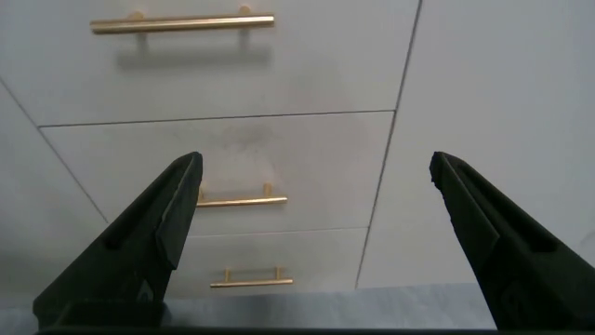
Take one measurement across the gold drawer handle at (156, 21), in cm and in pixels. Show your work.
True size ≈ 13.3 cm
Opposite edges: (90, 24), (273, 16)
Apparent size = √((273 − 90)² + (24 − 16)²) = 183 px
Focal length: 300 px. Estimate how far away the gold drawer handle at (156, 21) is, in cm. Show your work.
Depth = focal length × true size / apparent size = 300 × 13.3 / 183 = 21.8 cm
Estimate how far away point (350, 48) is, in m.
0.258
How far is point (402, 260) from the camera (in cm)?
54.6
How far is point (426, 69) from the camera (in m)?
0.274
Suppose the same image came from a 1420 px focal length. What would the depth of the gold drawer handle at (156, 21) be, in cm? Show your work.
Depth = focal length × true size / apparent size = 1420 × 13.3 / 183 = 103.2 cm
